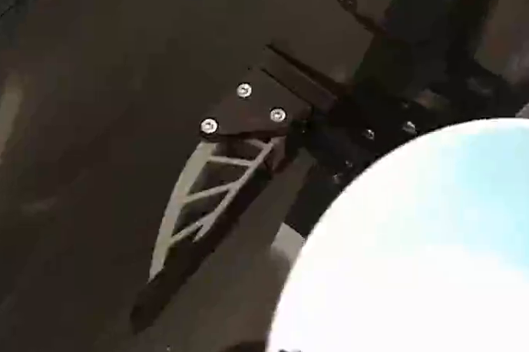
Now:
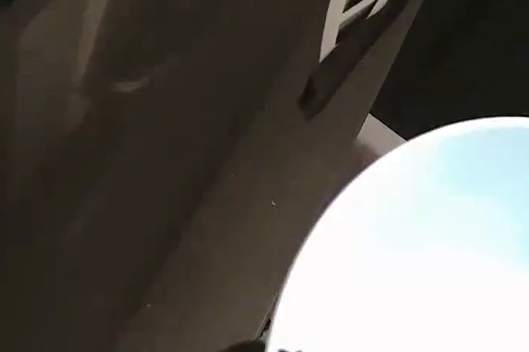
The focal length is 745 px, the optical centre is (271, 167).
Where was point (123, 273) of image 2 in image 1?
out of view
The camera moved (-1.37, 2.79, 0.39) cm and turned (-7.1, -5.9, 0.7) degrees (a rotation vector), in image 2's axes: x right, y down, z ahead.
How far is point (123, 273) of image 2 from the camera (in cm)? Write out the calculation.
In image 1: out of view, so can't triangulate
Estimated depth ≈ 36.3 cm
